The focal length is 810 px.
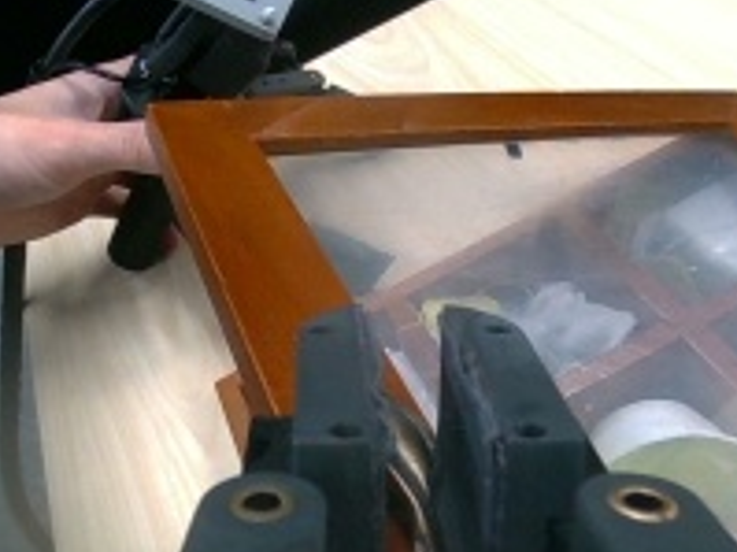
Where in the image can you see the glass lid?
(735,279)

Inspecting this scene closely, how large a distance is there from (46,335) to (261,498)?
0.360 meters

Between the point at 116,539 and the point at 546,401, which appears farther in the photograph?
the point at 116,539

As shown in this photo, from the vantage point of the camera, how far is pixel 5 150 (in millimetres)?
310

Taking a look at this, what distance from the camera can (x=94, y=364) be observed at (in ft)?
1.216

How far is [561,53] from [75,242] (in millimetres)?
282

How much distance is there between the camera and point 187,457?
0.316 m

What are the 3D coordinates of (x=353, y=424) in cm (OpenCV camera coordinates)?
(-0.2, 1.5, 8.1)

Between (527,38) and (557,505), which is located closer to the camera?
(557,505)

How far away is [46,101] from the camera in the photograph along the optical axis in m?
0.330

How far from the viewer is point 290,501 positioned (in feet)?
0.230

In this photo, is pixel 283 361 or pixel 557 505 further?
pixel 283 361

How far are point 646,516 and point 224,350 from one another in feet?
0.971

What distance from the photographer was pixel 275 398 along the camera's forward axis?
0.434 feet

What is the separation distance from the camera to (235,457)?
30.8 cm

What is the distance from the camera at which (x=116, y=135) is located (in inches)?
12.06

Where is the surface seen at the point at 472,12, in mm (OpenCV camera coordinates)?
(61, -155, 491)

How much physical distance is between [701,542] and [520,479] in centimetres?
1.7
